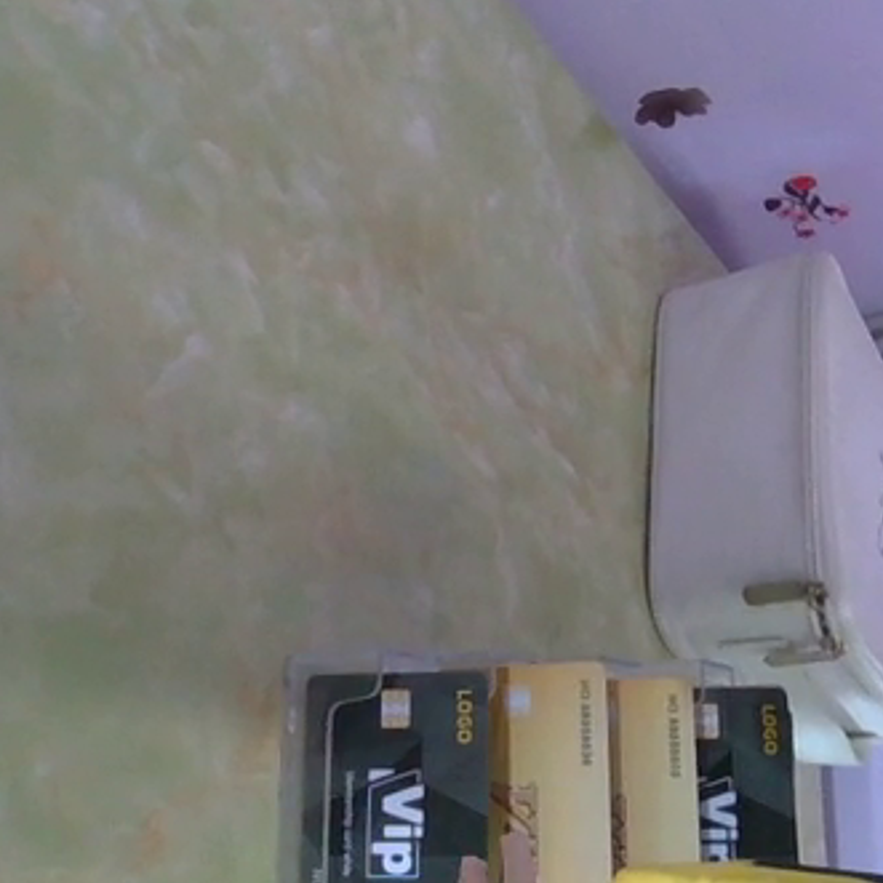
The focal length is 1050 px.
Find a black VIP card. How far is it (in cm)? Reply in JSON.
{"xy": [396, 745], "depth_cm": 30.2}
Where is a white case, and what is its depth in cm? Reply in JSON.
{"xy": [793, 492], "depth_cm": 49.1}
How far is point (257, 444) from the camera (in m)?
0.311
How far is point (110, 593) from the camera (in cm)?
26.2
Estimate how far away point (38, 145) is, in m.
0.262
